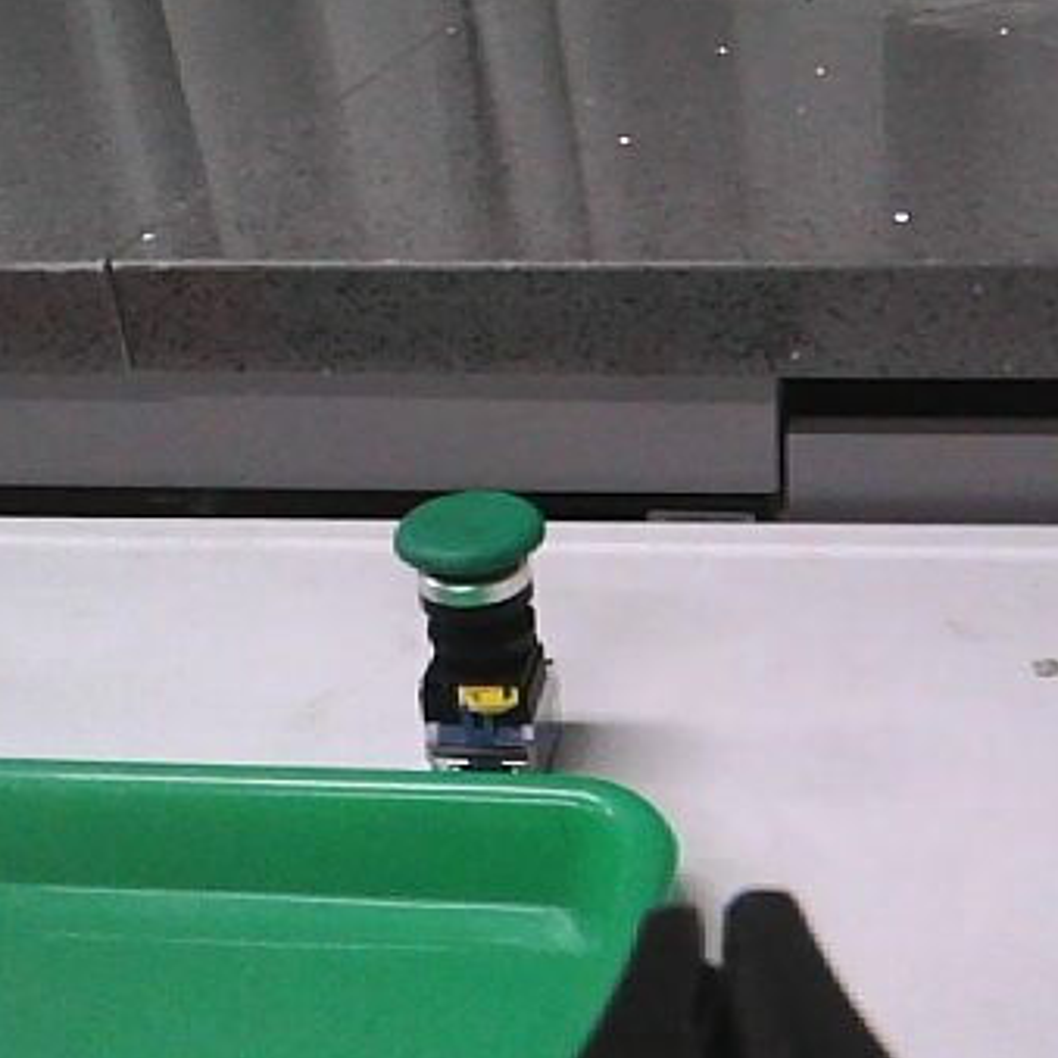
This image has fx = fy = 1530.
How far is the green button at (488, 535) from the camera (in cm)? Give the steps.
True size ≈ 3.6 cm
Opposite edges: (397, 535), (541, 535)
Size in the image = 541 - 397 = 144 px
Depth = focal length × true size / size in the image = 1530 × 3.6 / 144 = 38.2 cm
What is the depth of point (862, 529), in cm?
54.6
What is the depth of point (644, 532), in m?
0.551
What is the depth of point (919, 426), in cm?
53.8
